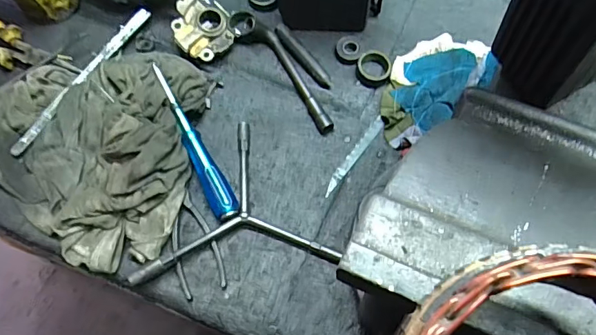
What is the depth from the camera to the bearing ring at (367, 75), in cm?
54.9
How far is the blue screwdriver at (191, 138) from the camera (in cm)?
50.8
